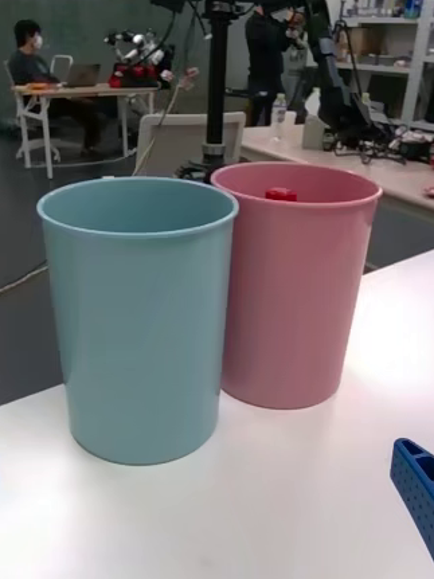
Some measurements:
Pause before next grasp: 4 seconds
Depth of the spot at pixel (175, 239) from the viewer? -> About 376 mm
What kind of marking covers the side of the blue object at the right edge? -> Small dots
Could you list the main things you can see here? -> Two bins, tables, people, a laptop, shelves, robot equipment
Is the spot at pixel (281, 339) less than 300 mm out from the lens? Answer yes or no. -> No
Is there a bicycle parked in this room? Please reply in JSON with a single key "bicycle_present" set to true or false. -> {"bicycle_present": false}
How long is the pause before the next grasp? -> 4 seconds
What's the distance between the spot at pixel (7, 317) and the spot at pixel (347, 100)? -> About 2106 mm
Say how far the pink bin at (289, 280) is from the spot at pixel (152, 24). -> About 7641 mm
